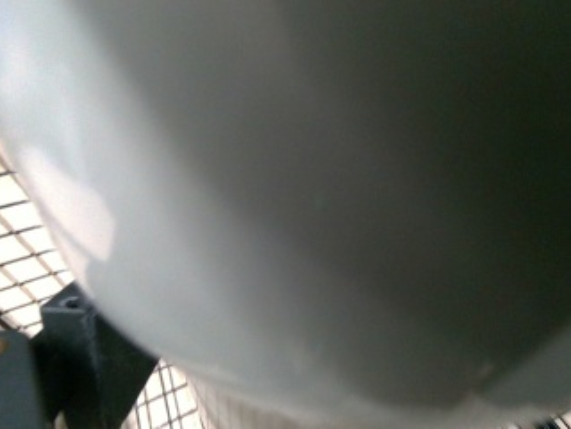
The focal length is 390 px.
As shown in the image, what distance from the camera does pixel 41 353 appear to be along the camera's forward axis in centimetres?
6.5

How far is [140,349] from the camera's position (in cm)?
7.7

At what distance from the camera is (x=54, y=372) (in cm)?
6.5

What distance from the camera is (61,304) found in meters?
0.065

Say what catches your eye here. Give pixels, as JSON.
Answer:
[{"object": "tumbler", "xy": [377, 179]}]

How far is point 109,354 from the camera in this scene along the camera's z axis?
68mm

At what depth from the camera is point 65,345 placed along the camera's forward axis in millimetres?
65

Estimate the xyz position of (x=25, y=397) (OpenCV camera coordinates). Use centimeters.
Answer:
(-3.4, 2.4, 5.3)

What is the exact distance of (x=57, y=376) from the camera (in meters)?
0.065

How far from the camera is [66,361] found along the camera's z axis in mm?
65
